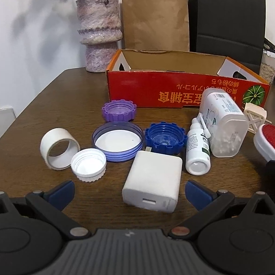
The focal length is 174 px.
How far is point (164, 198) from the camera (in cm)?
14.0
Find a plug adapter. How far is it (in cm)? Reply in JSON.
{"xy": [254, 119], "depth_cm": 23.3}
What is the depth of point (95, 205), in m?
0.163
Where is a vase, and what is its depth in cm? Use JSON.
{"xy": [99, 32], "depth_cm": 40.5}
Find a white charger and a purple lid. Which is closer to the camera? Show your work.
White charger: pixel (154, 181), depth ≈ 15.0 cm
Purple lid: pixel (119, 109), depth ≈ 27.5 cm
Depths: 15.0 < 27.5
Closer to the camera: white charger
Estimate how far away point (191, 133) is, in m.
0.212
